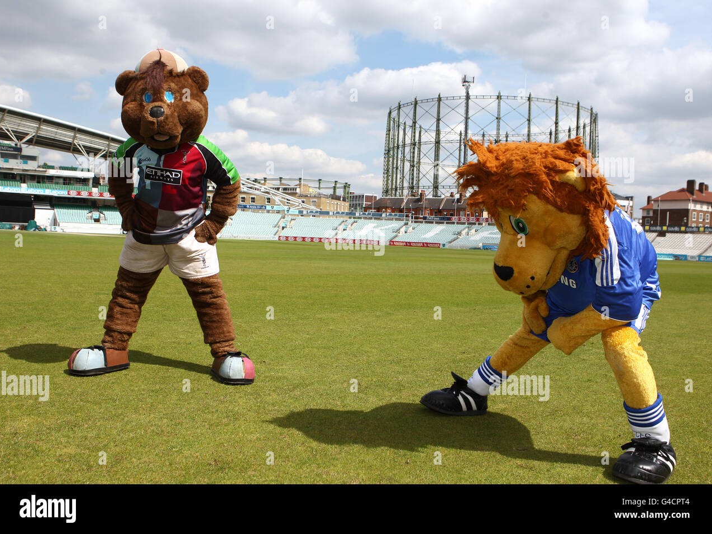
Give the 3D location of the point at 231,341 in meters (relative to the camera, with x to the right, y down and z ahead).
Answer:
(-1.19, 0.71, 4.76)

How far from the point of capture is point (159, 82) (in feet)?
14.2

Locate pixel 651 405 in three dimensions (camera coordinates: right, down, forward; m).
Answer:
(1.80, 0.84, 3.05)

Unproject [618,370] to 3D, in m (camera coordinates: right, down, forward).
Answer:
(1.65, 0.65, 3.16)

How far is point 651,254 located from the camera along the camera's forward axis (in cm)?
360

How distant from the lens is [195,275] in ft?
15.4

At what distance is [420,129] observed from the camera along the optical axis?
233ft

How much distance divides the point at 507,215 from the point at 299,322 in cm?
467

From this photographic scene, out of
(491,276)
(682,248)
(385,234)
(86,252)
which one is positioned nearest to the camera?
(491,276)

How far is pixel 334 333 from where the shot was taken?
21.6 ft

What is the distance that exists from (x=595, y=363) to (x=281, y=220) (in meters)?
60.4

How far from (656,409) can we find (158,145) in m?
4.27

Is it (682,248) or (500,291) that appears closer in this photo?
(500,291)

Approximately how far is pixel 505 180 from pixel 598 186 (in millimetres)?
521

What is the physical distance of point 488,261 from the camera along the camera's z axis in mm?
28615

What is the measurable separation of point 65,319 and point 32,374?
2.74 metres

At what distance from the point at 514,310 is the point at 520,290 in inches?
260

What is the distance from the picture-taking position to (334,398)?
13.4 ft

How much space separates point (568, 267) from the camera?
3254 millimetres

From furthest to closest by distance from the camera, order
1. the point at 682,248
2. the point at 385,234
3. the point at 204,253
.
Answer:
the point at 385,234 > the point at 682,248 > the point at 204,253

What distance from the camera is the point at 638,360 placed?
309cm

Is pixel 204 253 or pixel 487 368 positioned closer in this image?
pixel 487 368

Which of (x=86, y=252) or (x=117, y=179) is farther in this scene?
(x=86, y=252)
